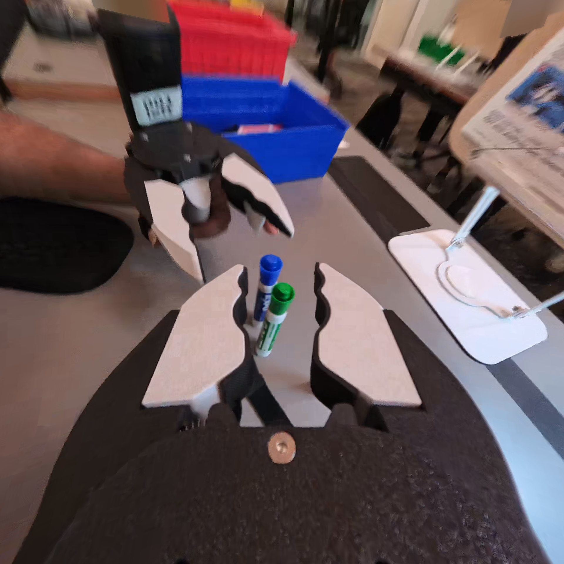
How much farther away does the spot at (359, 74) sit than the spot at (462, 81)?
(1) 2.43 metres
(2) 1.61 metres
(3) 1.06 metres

(1)

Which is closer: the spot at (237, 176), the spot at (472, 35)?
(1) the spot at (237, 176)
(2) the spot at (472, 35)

(1)

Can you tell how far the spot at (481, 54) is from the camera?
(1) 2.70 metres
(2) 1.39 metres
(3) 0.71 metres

(2)

